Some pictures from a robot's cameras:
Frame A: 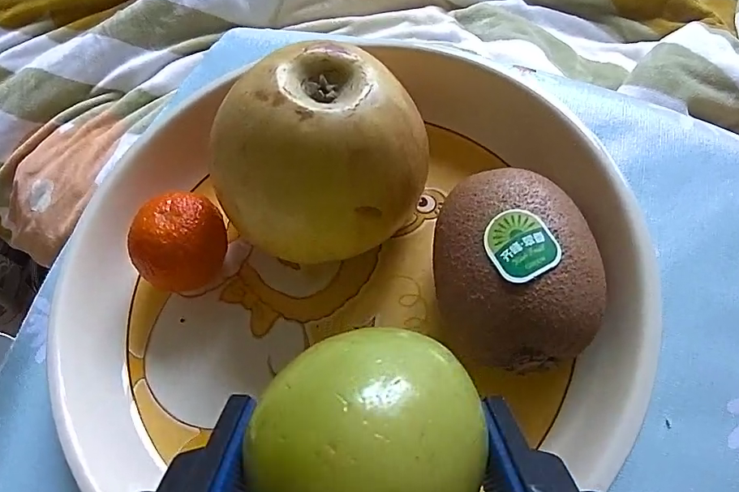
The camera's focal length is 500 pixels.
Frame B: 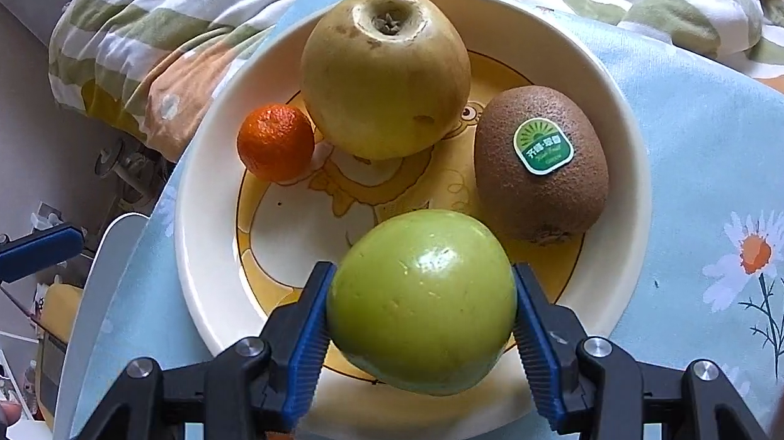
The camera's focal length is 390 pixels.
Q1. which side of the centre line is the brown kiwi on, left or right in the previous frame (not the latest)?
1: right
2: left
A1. 1: right

